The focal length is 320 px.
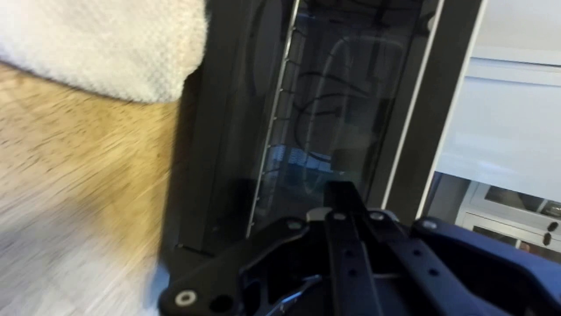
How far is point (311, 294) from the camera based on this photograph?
0.295 ft

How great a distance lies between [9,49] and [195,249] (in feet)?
0.676

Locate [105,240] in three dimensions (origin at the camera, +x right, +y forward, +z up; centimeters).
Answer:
(-14.0, 25.5, -6.4)

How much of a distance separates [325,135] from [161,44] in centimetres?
14.3

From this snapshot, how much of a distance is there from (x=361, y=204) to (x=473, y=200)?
2.449m

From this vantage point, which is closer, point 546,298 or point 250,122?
point 546,298

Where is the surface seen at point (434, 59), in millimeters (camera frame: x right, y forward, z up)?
(95, 200, 62)

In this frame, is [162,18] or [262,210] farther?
[262,210]

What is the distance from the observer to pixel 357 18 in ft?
0.800

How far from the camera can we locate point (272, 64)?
26.1cm

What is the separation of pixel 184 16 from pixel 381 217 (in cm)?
19.2

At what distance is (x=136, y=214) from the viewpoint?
0.912ft

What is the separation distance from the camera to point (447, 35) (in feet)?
0.638

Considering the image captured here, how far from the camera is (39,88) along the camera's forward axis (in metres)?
0.182

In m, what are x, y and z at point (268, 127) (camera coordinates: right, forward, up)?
(-0.011, 0.271, 0.027)

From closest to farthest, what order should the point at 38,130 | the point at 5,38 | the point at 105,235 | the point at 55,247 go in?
the point at 5,38 < the point at 38,130 < the point at 55,247 < the point at 105,235

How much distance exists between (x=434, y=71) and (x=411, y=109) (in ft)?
0.086

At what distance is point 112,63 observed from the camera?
19.8 cm

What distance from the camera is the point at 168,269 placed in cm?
34.3

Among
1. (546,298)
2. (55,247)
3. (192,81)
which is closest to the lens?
(546,298)

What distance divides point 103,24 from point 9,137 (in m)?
0.080

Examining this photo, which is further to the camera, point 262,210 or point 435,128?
point 262,210

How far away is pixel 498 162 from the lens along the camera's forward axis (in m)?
1.796
